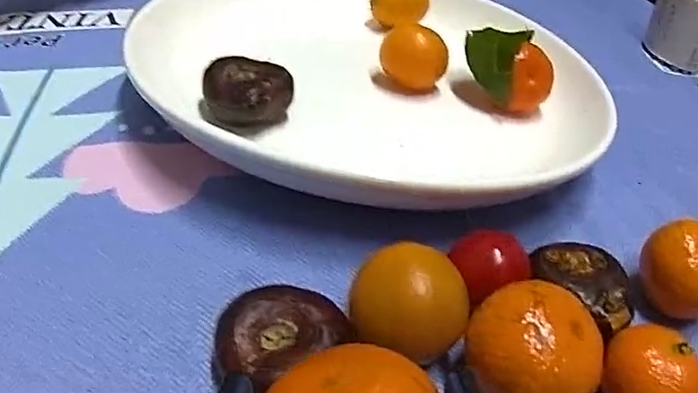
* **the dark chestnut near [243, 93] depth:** 22.5 centimeters
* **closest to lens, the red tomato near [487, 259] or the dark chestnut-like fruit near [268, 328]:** the dark chestnut-like fruit
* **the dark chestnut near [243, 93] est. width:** 4.0 centimeters
